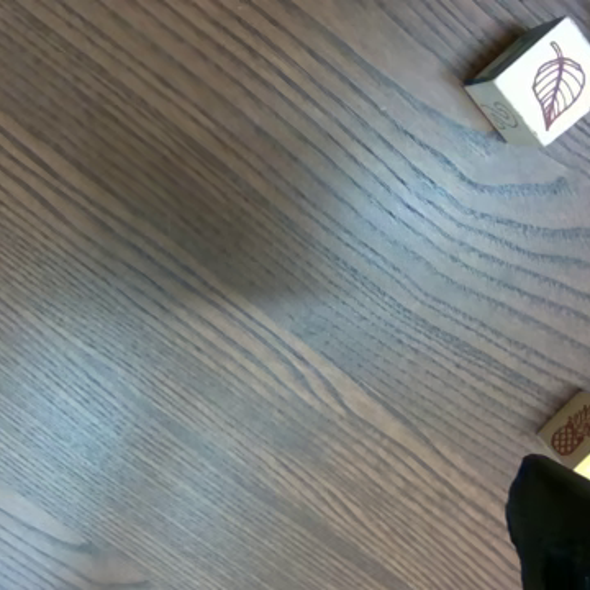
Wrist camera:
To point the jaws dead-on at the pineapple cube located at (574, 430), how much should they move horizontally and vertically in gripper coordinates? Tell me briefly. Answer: Go 6.0 inches right and 3.2 inches down.
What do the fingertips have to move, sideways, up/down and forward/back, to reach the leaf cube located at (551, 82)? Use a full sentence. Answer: In gripper coordinates, the offset from the fingertips to the leaf cube located at (551, 82) is 4.3 inches right, 2.3 inches up and 4.7 inches forward.
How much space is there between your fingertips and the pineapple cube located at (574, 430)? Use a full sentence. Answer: The straight-line distance between the gripper tips and the pineapple cube located at (574, 430) is 8.1 inches.
